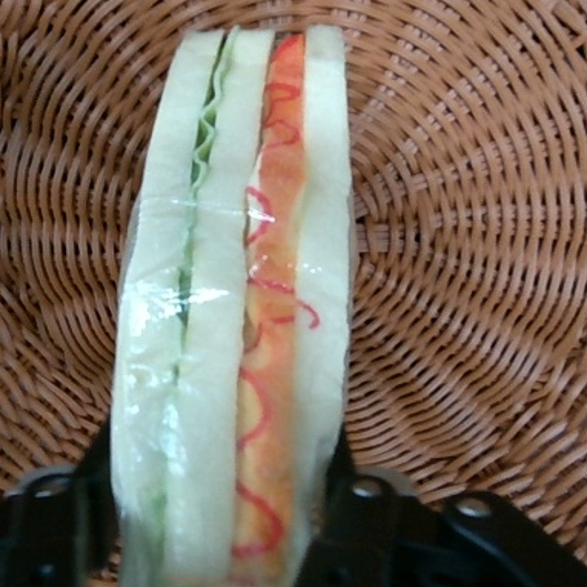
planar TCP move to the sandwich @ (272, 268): right 1.2 cm; up 5.2 cm
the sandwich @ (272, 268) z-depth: 13.2 cm
